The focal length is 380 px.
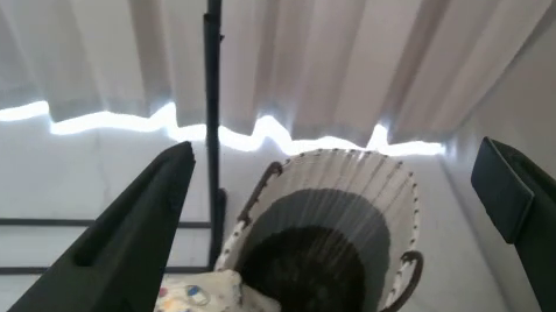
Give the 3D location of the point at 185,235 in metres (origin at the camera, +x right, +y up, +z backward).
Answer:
(-0.268, -0.234, -1.120)

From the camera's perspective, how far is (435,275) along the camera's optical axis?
114.8cm

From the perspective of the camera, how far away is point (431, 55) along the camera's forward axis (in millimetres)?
1155

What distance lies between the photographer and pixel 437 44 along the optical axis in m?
1.124

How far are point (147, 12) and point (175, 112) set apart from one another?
1.145 ft

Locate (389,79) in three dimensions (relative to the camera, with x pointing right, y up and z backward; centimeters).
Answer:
(36.1, 24.6, -119.2)

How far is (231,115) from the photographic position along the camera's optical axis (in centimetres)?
124.8

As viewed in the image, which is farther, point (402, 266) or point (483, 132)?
point (483, 132)

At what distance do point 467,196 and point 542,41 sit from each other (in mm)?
568

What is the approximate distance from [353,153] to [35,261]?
2.866ft

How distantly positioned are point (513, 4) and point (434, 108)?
43.0 cm

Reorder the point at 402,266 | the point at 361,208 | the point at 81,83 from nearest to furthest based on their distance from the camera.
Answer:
the point at 402,266 < the point at 361,208 < the point at 81,83

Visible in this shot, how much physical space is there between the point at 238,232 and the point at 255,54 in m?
0.605

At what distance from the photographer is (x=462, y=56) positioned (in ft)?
3.829

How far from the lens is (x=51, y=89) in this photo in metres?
1.145

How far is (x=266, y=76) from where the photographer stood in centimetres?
118.5

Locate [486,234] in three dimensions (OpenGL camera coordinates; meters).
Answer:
(0.713, -0.269, -1.229)

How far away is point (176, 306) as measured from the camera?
51.6 centimetres

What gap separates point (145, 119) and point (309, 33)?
0.619 meters

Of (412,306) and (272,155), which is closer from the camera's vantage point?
(412,306)

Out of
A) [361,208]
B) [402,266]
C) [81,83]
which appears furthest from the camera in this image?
[81,83]

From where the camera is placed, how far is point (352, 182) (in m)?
0.893

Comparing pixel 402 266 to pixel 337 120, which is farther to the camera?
pixel 337 120
